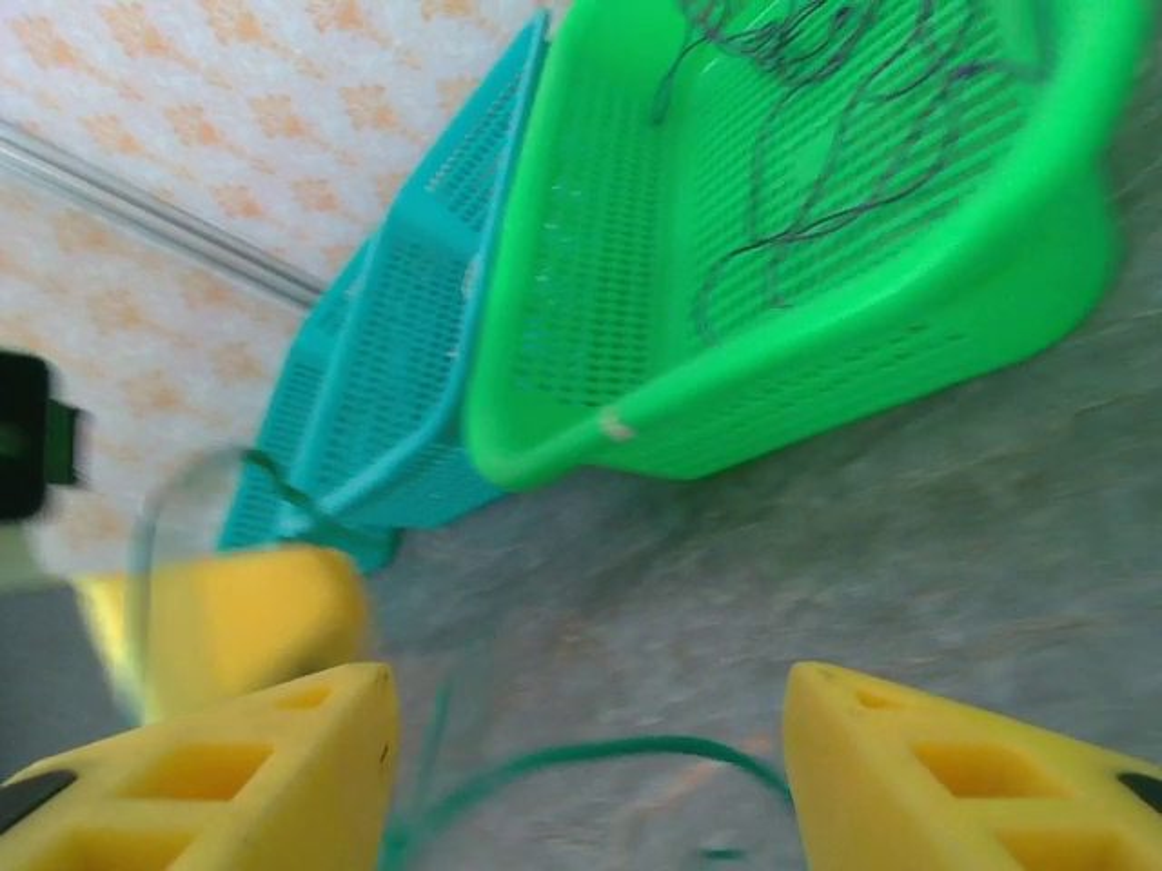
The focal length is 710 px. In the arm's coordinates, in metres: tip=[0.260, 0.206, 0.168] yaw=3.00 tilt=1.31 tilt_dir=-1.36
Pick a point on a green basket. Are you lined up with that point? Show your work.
Green basket: pixel (623, 358)
Going straight down, the gripper lands at: (1112, 829)
Gap right in the image ~ -0.120 m
Gap up in the image ~ 0.227 m
Image right, in the arm's axes = (cos(yaw), sin(yaw)) = (cos(3.00), sin(3.00)) = (-0.990, 0.141)
Image up, in the arm's axes = (-sin(yaw), cos(yaw)) = (-0.141, -0.990)
Move = gap right * image right + gap up * image up = -0.120 * (-0.990, 0.141) + 0.227 * (-0.141, -0.990) = (0.087, -0.242) m
Goal = tip + move = (0.260, 0.206) + (0.087, -0.242) = (0.347, -0.036) m
Distance to move = sqrt(0.087**2 + (-0.242)**2) = 0.257 m
Lined up (within 0.02 m)? 0.257 >= 0.02, so no
